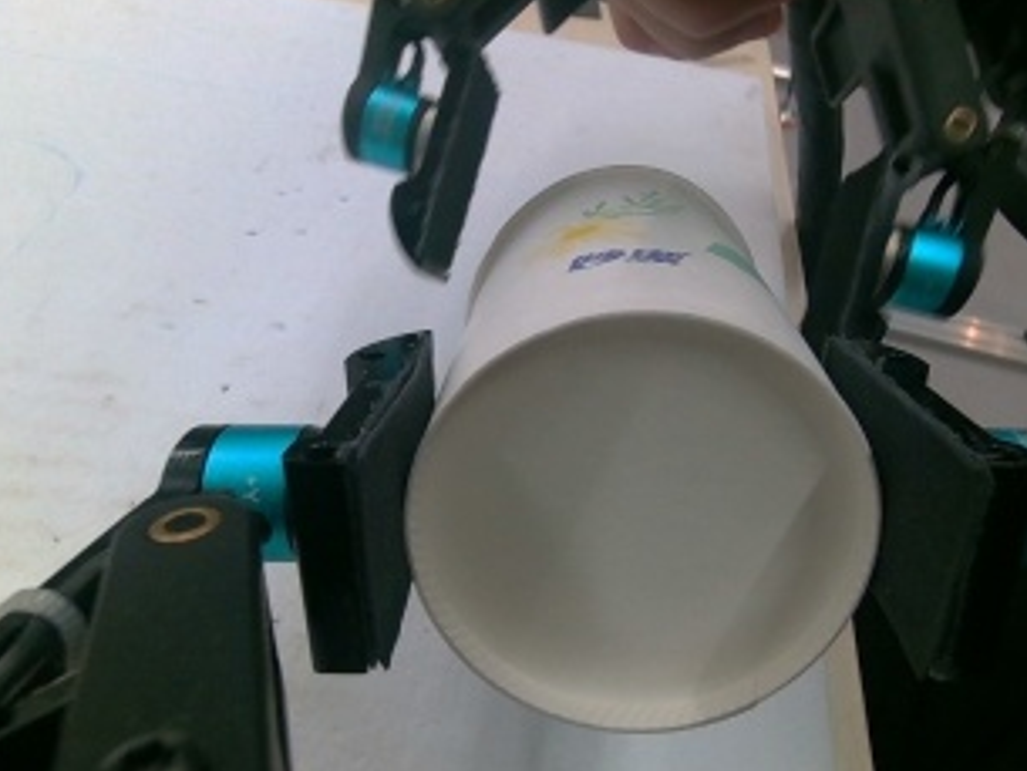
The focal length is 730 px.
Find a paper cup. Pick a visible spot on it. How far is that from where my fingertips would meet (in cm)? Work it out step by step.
Where the fingertips would meet: pixel (630, 420), depth ≈ 11.2 cm
Paper cup: pixel (644, 499), depth ≈ 8.0 cm
Forward = object depth - fingertip depth = 8.0 - 11.2 = -3.2 cm
Right of the fingertips ≈ -0.1 cm
Down from the fingertips ≈ 0.7 cm
Total distance = √(forward² + right² + down²) = √((-3.2)² + (-0.1)² + 0.7²) = 3.3 cm
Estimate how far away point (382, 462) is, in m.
0.080
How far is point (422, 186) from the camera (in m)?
0.135
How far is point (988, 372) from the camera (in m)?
1.132
